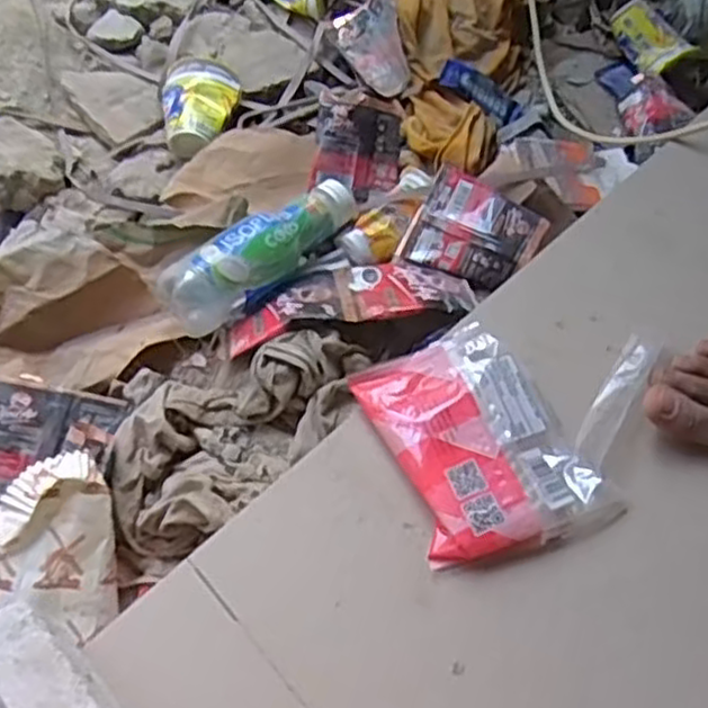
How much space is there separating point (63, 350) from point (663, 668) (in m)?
0.476

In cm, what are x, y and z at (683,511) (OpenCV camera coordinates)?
(21.8, 10.2, 53.0)

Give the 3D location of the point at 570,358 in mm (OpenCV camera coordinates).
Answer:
(161, 2, 587)

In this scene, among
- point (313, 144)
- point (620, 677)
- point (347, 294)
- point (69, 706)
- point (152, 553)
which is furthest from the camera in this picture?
point (313, 144)

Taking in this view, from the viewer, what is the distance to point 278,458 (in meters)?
0.603

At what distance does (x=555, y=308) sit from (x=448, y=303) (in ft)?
0.276

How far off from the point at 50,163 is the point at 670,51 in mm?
632

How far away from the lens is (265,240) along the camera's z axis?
0.642 metres

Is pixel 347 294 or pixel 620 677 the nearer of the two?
pixel 620 677

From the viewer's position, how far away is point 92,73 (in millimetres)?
772

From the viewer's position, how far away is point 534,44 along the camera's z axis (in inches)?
32.47

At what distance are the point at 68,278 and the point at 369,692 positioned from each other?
0.369 metres

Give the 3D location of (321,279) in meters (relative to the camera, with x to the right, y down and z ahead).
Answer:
(-0.026, -0.065, 0.679)

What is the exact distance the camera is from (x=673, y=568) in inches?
20.25

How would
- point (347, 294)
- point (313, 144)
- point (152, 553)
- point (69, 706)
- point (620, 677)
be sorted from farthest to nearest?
point (313, 144) → point (347, 294) → point (152, 553) → point (620, 677) → point (69, 706)

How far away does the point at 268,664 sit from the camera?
0.495m

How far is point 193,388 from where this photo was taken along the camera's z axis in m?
0.632

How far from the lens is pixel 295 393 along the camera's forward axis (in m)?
0.604

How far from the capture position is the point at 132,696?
1.595ft

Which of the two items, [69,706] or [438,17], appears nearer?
[69,706]

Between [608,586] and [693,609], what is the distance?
0.174ft

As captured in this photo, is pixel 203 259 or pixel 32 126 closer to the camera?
pixel 203 259

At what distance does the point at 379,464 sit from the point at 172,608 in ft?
0.498
